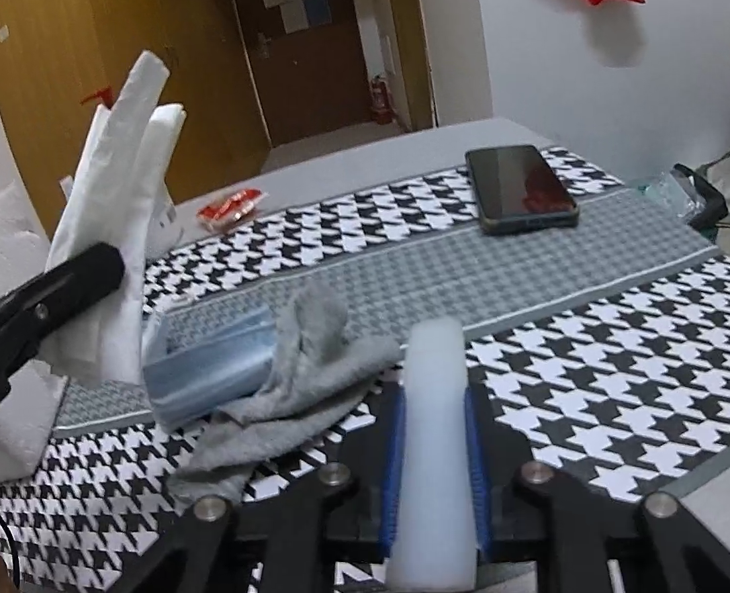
I want to know how far the grey fabric rag located at column 299, row 369 is from the black-and-white houndstooth tablecloth located at column 634, row 362. Answer in mm. No need to be exact. Just the number.

165

I want to know how far the blue surgical mask located at column 208, row 376 is from the white translucent soft bar located at column 436, row 436. Answer in mm. No need to be exact. Just the number.

144

I want to know how far pixel column 357, row 45 is from pixel column 240, row 120. Answer in mm. No need to be exact. Just the number.

1341

I want to know how far pixel column 208, row 15 is from pixel column 665, row 432. Answer in mm. No need to be exact. Just the number.

3153

